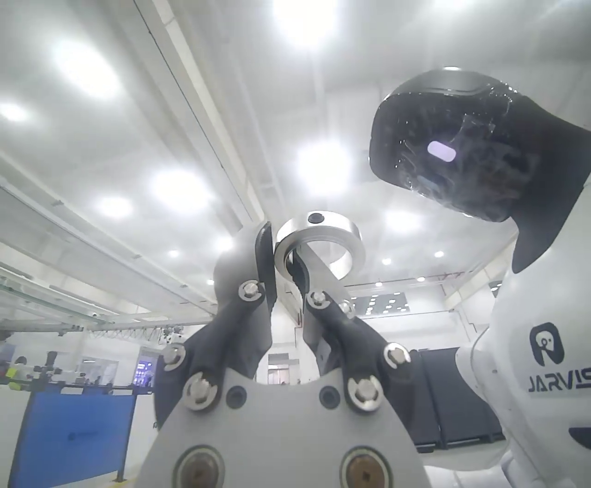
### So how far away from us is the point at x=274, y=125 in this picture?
161.6 inches

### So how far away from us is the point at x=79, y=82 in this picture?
108.1 inches

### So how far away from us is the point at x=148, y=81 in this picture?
123.7 inches

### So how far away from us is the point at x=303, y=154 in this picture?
178.5 inches

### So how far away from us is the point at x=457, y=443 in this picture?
127.1 inches

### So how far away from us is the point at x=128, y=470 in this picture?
101.9 inches

